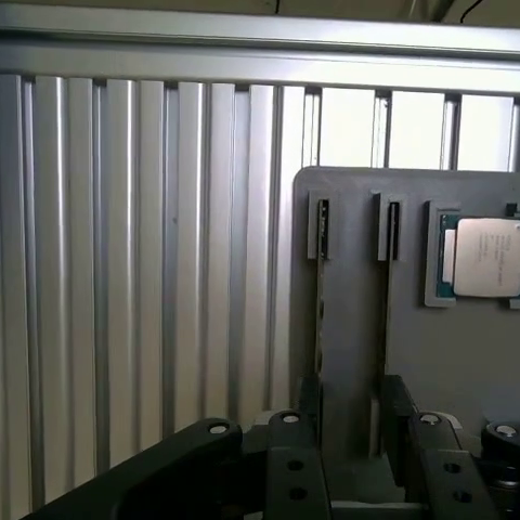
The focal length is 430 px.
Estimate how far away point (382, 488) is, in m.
0.252
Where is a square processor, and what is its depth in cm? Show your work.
Location: (485, 254)
Endpoints: (485, 297), (488, 218)
Apparent size = √((488 - 485)² + (297 - 218)²) = 79 px
Physical size ≈ 4.2 cm
Distance from the camera = focal length · physical size / apparent size = 430 · 4.2 / 79 = 22.9 cm
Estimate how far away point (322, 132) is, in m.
0.242
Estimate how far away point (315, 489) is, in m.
0.077
